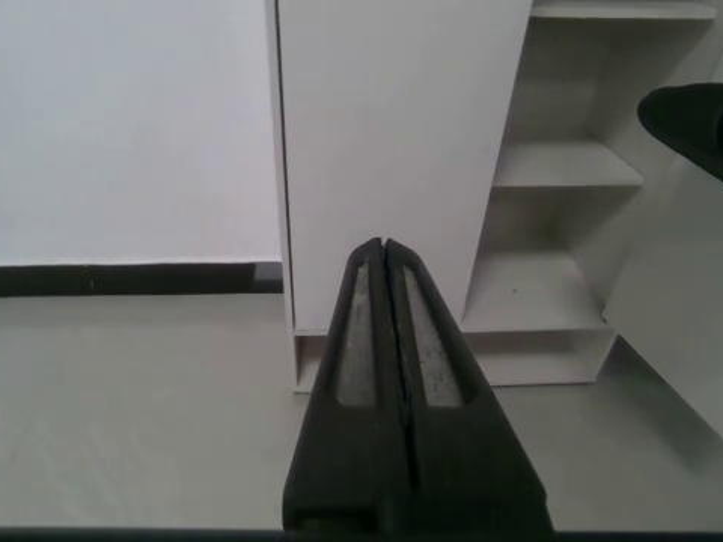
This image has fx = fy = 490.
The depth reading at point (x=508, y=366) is 27.5 inches.
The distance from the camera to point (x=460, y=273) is 21.7 inches.
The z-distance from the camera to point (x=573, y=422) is 25.6 inches.
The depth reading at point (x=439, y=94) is 16.7 inches.
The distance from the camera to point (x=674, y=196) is 19.9 inches.
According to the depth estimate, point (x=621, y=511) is 21.9 inches from the camera.
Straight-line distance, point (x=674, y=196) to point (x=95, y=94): 26.6 inches.
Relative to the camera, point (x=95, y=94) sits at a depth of 23.5 inches.
